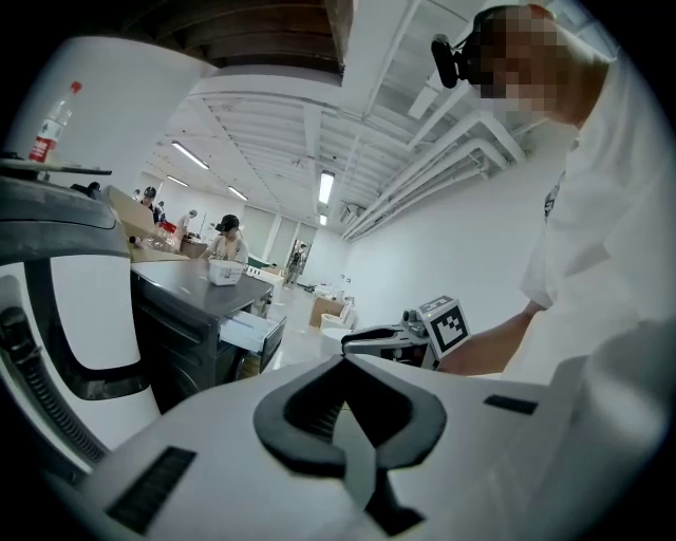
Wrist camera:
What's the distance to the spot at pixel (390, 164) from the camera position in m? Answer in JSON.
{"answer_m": 1.86}
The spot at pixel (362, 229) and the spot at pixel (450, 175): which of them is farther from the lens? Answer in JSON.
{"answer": "spot at pixel (362, 229)"}
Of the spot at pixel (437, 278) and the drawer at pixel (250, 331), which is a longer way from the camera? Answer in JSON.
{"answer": "spot at pixel (437, 278)"}
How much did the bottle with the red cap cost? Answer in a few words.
Can't tell from the photo.
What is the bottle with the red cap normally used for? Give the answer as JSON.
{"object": "bottle", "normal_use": "holding drinks"}
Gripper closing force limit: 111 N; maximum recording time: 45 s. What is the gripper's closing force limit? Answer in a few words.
111 N
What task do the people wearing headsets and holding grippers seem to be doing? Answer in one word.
Training
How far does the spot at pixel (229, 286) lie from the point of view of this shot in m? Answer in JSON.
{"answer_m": 0.62}
